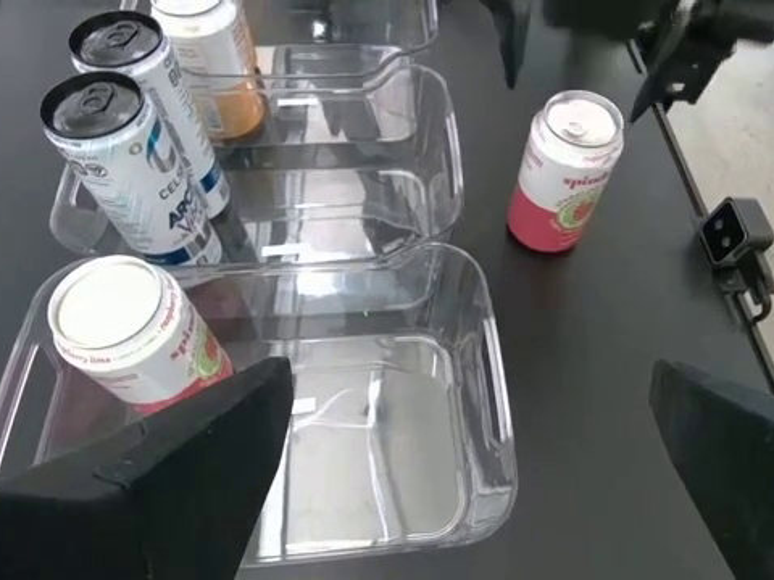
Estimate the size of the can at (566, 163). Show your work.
Physical span ≈ 12.5 cm
Edge pixels: (538, 250), (591, 91)
Span in the image = sqrt((591 - 538)^2 + (250 - 91)^2) = 168 px
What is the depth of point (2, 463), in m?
0.250
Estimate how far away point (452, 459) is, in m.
0.351
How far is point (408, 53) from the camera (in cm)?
54.3
